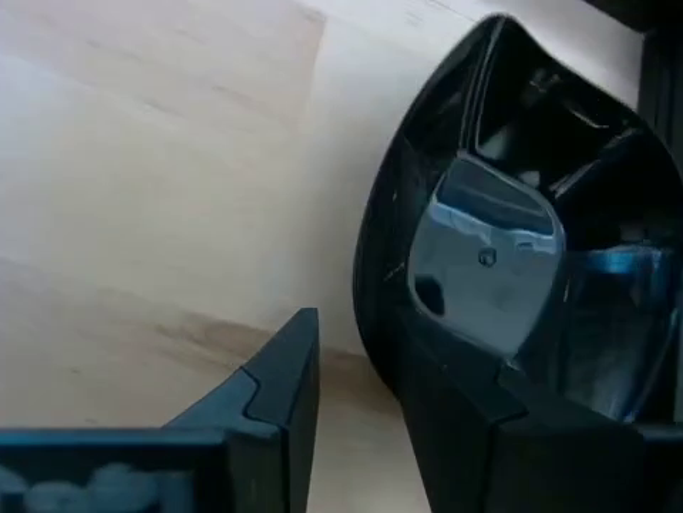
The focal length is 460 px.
Q1. Is the spot at (635, 247) nearer the camera than the spot at (302, 361), or is it the reverse? Reply in plain English.
A1. Of the two, the spot at (635, 247) and the spot at (302, 361), the one nearest the camera is the spot at (302, 361).

Q2. depth of the spot at (427, 436)
[centimeters] Reply in plain English.
A2. The z-distance from the camera to the spot at (427, 436) is 8 centimeters.

Q3. What is the distance between the spot at (427, 436) and the spot at (235, 394), measured point to point (centimeters)? Reply in plain English.
A3. The actual distance between the spot at (427, 436) and the spot at (235, 394) is close to 4 centimeters.

Q4. From the camera, how far is the spot at (441, 178) (centimeters)? Reply in plain English.
A4. The spot at (441, 178) has a depth from the camera of 11 centimeters.

Q5. So how far away from us is the spot at (386, 126) in this picture (centimeters)? Reply in plain English.
A5. From where the picture was taken, the spot at (386, 126) is about 13 centimeters away.

